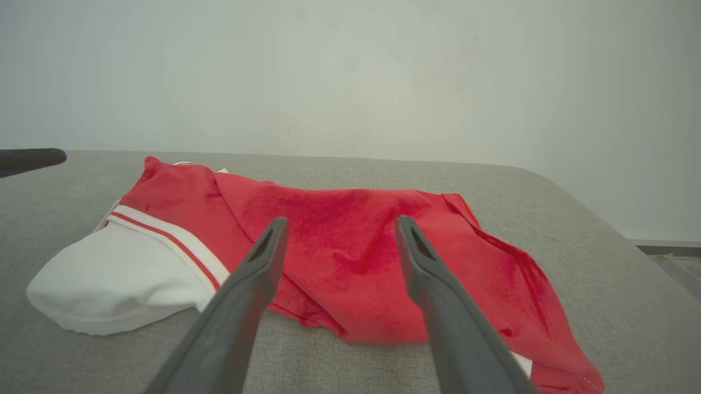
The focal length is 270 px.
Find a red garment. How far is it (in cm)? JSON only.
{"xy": [342, 293], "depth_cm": 18.7}
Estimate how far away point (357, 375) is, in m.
0.178
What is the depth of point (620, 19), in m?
0.503
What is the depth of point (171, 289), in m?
0.180
